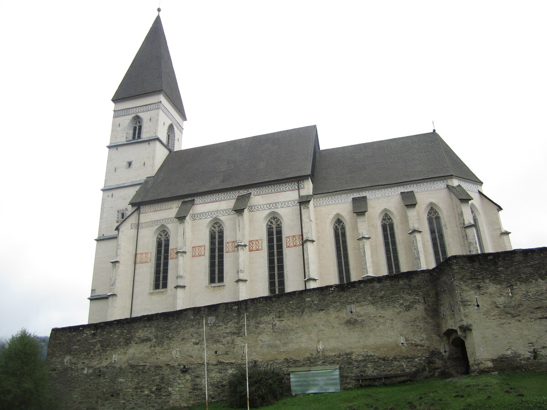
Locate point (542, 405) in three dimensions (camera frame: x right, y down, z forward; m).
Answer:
(6.50, 4.86, 11.49)

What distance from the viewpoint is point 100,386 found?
779 inches

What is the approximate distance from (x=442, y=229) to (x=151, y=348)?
17185mm

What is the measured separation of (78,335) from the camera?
2103 cm

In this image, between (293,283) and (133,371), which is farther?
(293,283)

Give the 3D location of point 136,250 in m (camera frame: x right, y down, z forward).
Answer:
(-8.92, 2.96, 31.03)

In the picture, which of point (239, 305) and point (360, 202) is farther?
point (360, 202)

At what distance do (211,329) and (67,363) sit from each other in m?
7.01

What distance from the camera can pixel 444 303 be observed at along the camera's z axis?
16.2 meters

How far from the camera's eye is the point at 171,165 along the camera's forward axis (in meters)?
35.7

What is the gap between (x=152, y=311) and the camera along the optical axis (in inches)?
1142

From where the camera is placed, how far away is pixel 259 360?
18016 millimetres

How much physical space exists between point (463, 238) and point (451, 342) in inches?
453

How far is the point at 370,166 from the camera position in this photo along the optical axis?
3102cm

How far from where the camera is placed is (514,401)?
11.9 meters

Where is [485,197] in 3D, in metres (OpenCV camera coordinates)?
(12.52, -0.42, 28.02)

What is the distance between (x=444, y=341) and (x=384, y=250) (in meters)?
11.6

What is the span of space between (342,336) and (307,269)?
964cm

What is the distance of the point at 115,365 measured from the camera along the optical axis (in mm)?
19906

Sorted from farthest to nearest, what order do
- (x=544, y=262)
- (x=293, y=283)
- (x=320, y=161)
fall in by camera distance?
1. (x=320, y=161)
2. (x=293, y=283)
3. (x=544, y=262)

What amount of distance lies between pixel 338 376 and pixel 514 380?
561 cm

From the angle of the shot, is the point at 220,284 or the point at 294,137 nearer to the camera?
the point at 220,284

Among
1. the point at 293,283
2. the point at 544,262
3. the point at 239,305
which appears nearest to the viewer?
the point at 544,262
